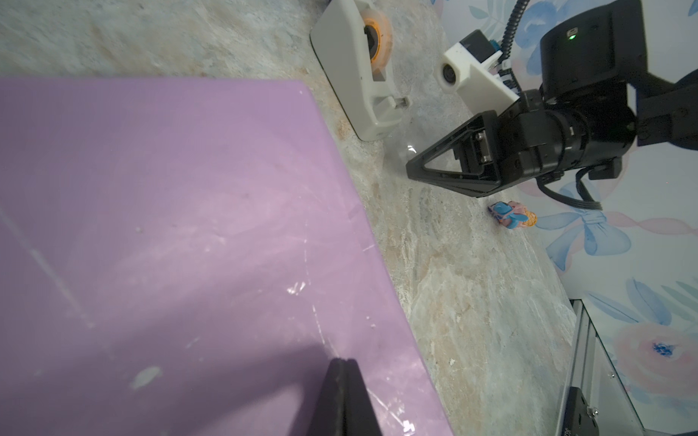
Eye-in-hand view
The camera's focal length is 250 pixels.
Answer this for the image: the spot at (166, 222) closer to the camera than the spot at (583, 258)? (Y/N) Y.
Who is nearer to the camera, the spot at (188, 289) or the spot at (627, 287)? The spot at (188, 289).
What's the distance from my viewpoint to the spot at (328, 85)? 259 mm.
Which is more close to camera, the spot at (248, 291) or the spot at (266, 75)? The spot at (248, 291).
